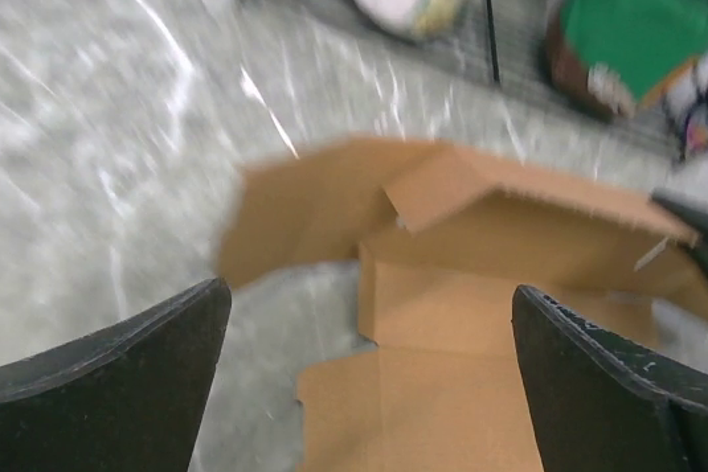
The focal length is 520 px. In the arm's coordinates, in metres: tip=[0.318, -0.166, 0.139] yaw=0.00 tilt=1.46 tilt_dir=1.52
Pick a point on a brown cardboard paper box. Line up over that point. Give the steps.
Brown cardboard paper box: at (421, 448)
Spot straight below the gripper: (275, 402)
Offset right in the picture: about 0.079 m
Offset up in the picture: about -0.016 m
Picture right, in the arm's axes = (cos(yaw), sin(yaw)) = (cos(0.00), sin(0.00)) = (1.000, 0.000)
Picture up, in the arm's axes = (-sin(yaw), cos(yaw)) = (0.000, 1.000)
Move = offset right * picture right + offset up * picture up = 0.079 * (1.000, 0.000) + (-0.016) * (0.000, 1.000) = (0.079, -0.016) m
Goal = tip + move = (0.318, -0.166) + (0.079, -0.016) = (0.397, -0.182) m
Length of the move = sqrt(0.079^2 + (-0.016)^2) = 0.081 m
Lined up before the move (within 0.02 m)? 0.081 >= 0.02, so no
